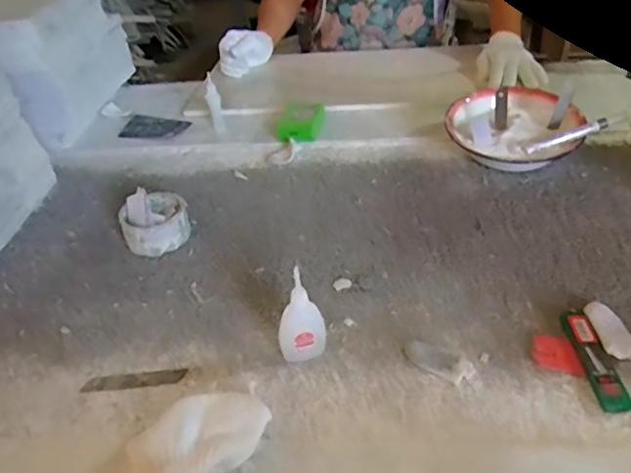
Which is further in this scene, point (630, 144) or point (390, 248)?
point (630, 144)

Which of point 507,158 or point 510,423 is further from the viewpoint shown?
point 507,158

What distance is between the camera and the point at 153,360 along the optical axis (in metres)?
0.59

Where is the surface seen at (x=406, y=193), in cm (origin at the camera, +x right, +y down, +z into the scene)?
(12.7, -6.0, 80.5)

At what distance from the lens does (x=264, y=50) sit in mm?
1176

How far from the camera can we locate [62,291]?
69.9 centimetres

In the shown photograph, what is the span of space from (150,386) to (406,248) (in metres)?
0.33

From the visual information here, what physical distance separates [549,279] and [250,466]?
1.247 ft

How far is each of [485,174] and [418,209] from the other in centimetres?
13.2

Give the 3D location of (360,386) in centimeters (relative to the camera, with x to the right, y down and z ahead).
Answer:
(4.2, 14.0, 54.1)

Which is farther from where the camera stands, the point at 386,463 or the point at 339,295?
the point at 339,295

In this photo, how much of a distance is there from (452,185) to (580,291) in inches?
9.88

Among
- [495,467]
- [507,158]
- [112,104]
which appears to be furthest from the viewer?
[112,104]

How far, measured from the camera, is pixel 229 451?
18.27 inches

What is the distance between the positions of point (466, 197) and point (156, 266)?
1.361 feet

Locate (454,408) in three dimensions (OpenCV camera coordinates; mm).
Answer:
(123, 151, 513)

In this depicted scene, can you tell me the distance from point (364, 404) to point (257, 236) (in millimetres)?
286

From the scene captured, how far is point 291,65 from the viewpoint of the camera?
46.99 inches

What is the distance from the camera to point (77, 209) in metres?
0.82

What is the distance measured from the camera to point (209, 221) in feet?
2.57

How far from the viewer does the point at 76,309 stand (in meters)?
0.67

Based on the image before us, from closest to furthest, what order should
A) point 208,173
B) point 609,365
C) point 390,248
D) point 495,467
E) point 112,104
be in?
1. point 495,467
2. point 609,365
3. point 390,248
4. point 208,173
5. point 112,104

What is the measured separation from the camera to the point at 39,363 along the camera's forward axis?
0.60 metres
